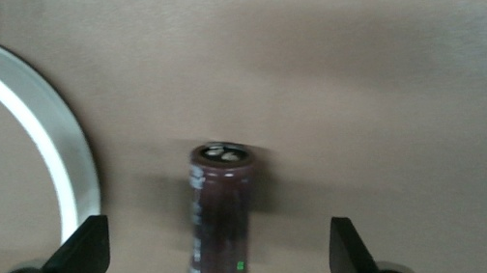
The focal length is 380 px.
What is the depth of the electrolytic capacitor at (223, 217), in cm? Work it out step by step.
Physical size ≈ 2.5 cm
Edges: (193, 215), (249, 219)
Apparent size = √((249 - 193)² + (219 - 215)²) = 56 px
Depth = focal length · physical size / apparent size = 380 · 2.5 / 56 = 17.0 cm
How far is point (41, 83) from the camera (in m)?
0.179
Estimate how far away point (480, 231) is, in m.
0.173
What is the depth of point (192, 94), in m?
0.176
